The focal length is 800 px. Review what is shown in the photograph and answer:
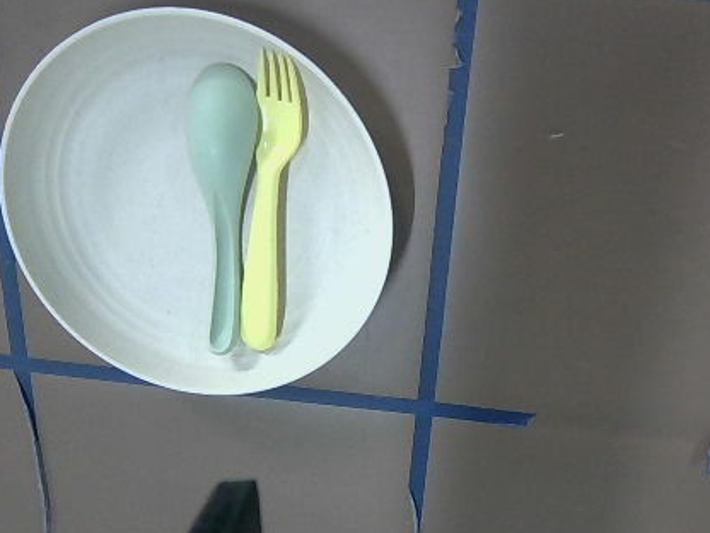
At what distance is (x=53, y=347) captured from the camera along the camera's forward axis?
1.586 ft

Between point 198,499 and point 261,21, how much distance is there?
290 mm

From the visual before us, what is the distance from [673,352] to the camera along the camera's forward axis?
1.376 ft

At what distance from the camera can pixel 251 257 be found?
0.426 metres

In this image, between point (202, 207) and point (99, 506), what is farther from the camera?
point (99, 506)

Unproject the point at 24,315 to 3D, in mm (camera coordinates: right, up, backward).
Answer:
(-188, -28, -479)

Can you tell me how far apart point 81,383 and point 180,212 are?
13.2cm

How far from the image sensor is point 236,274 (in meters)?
0.432

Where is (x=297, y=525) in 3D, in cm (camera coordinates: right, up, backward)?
(-3.6, -16.3, -50.2)

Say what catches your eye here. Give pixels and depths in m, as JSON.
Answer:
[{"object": "round off-white plate", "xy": [103, 240], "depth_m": 0.445}]

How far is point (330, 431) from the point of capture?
1.552 feet

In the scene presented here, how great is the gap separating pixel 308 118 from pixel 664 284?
20.3cm

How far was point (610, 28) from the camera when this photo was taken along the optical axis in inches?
14.52

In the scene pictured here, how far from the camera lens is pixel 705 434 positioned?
434mm

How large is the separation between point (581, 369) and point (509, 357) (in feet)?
0.133

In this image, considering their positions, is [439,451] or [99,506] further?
[99,506]

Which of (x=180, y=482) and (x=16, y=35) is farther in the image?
(x=180, y=482)

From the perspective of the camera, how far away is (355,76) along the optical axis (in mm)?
399
